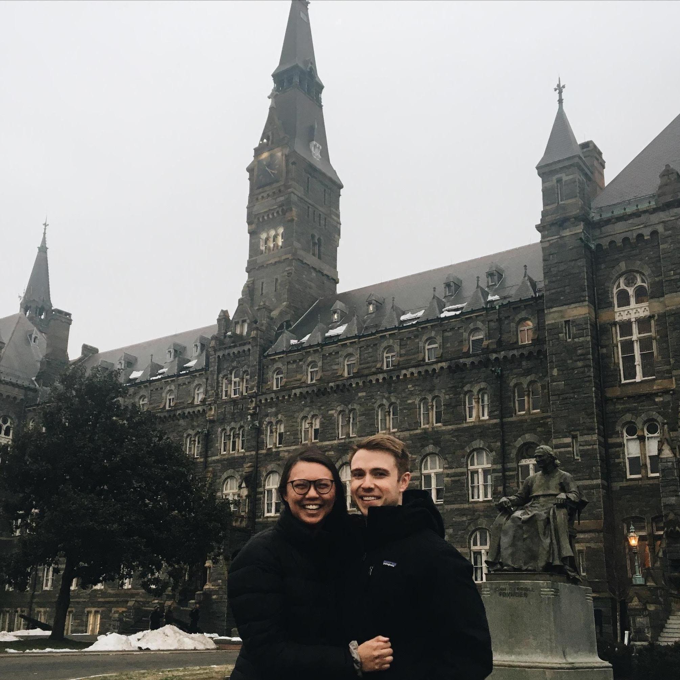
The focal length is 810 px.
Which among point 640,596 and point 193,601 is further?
point 193,601

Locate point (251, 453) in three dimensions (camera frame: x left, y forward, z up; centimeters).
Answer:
(533, 4884, -683)

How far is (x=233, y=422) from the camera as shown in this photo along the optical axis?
166ft

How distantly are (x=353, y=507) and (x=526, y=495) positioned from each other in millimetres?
24475

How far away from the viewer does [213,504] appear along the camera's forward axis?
3881 centimetres

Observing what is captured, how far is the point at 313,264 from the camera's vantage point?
5819cm

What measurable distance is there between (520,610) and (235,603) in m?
10.6

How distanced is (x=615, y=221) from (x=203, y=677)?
2809 cm

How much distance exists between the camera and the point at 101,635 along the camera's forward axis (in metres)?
48.0

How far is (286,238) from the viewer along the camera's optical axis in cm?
5744

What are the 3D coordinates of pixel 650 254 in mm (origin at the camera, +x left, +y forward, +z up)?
(-13889, 36344, 3826)

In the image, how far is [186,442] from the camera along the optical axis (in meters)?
53.3

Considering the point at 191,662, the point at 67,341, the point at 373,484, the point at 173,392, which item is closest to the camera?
the point at 373,484

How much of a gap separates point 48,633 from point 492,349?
26404mm

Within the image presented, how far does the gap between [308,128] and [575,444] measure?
36735mm

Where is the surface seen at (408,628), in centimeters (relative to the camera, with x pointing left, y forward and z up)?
(-36, 429, -153)

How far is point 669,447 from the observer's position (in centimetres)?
3288

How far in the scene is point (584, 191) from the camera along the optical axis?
3888cm

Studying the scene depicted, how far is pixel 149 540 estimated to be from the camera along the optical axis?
3581 centimetres

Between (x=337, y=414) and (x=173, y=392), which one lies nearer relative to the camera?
(x=337, y=414)

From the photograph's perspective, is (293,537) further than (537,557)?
No

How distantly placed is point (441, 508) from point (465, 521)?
1.47 metres

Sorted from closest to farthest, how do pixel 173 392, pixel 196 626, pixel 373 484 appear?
pixel 373 484 < pixel 196 626 < pixel 173 392
